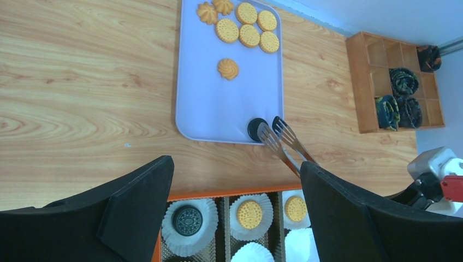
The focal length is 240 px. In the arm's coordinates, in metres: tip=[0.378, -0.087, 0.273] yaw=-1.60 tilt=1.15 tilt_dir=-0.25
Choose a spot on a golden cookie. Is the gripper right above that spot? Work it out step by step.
Golden cookie: at (249, 215)
Going straight down, the gripper lands at: (164, 176)
Gap right in the picture ≈ 0.151 m
Gap up in the picture ≈ -0.063 m
Picture right, in the arm's axes = (cos(yaw), sin(yaw)) = (cos(-1.60), sin(-1.60)) = (-0.029, -1.000)
Picture up, in the arm's axes = (-sin(yaw), cos(yaw)) = (1.000, -0.029)
Move = gap right · picture right + gap up · picture up = 0.151 · (-0.029, -1.000) + (-0.063) · (1.000, -0.029) = (-0.067, -0.149) m
Goal = tip + move = (0.378, -0.087) + (-0.067, -0.149) = (0.311, -0.236) m
Distance to move = √((-0.067)² + (-0.149)²) = 0.163 m
Lined up (within 0.02 m)? 0.163 ≥ 0.02, so no
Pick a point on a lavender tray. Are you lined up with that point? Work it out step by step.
Lavender tray: at (220, 103)
Going straight down, the gripper lands at: (164, 176)
Gap right in the picture ≈ 0.089 m
Gap up in the picture ≈ 0.137 m
Picture right, in the arm's axes = (cos(yaw), sin(yaw)) = (cos(-1.60), sin(-1.60)) = (-0.029, -1.000)
Picture up, in the arm's axes = (-sin(yaw), cos(yaw)) = (1.000, -0.029)
Move = gap right · picture right + gap up · picture up = 0.089 · (-0.029, -1.000) + 0.137 · (1.000, -0.029) = (0.134, -0.093) m
Goal = tip + move = (0.378, -0.087) + (0.134, -0.093) = (0.512, -0.180) m
Distance to move = √(0.134² + (-0.093)²) = 0.163 m
Lined up (within 0.02 m)? 0.163 ≥ 0.02, so no
